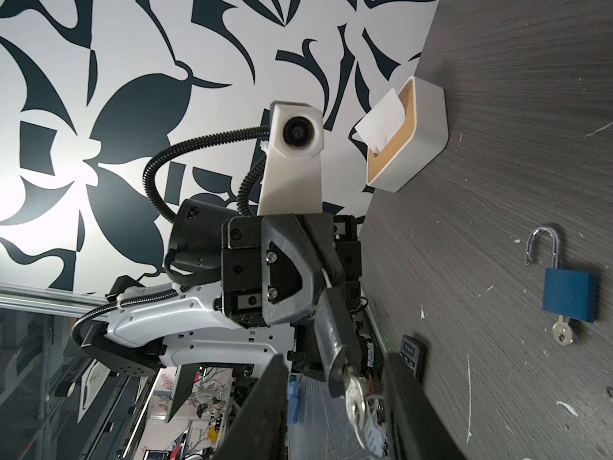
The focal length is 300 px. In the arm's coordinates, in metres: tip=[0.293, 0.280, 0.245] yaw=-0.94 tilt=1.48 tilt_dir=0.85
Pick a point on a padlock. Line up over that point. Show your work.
Padlock: at (335, 339)
Going straight down, the gripper lands: right of the image
Offset right in the image ≈ -0.012 m
Offset up in the image ≈ 0.015 m
Image right, in the arm's axes = (cos(yaw), sin(yaw)) = (cos(-0.94), sin(-0.94)) = (0.590, -0.808)
Image up, in the arm's axes = (-sin(yaw), cos(yaw)) = (0.808, 0.590)
Move = offset right × image right + offset up × image up = -0.012 × (0.590, -0.808) + 0.015 × (0.808, 0.590) = (0.005, 0.019) m
Goal = tip + move = (0.293, 0.280) + (0.005, 0.019) = (0.298, 0.299) m
Distance to move = √(0.005² + 0.019²) = 0.01965 m
Lined up before the move (within 0.02 m)? 0.01965 < 0.02, so yes
